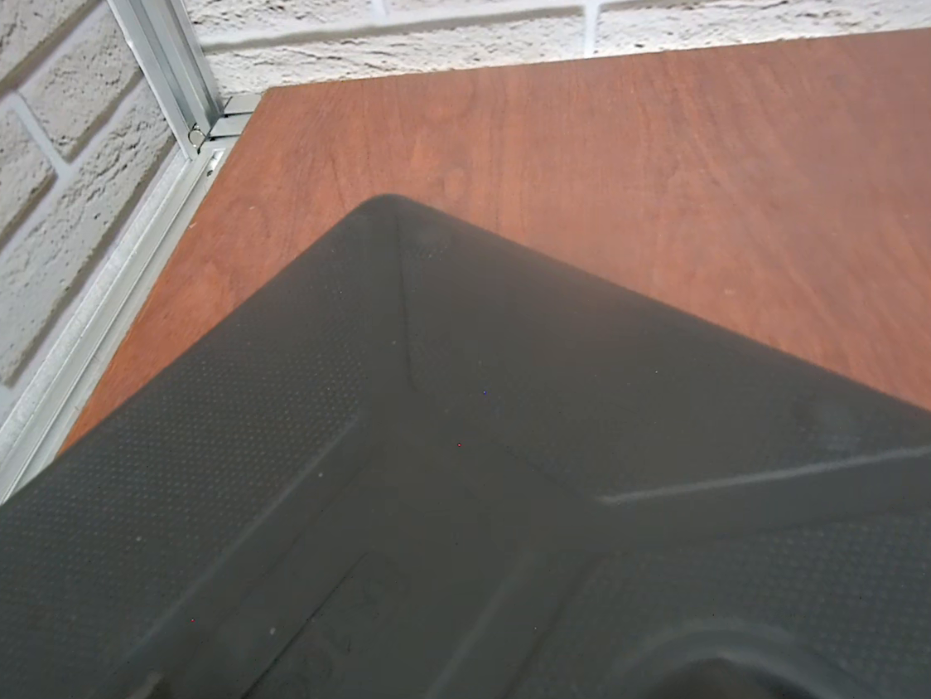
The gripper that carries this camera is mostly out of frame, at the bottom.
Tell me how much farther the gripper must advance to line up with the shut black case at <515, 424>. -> 0.047 m along the approach axis.
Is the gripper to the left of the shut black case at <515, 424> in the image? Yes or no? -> yes
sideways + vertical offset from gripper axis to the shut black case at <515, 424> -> Move the gripper 0.017 m to the right and 0.020 m up.
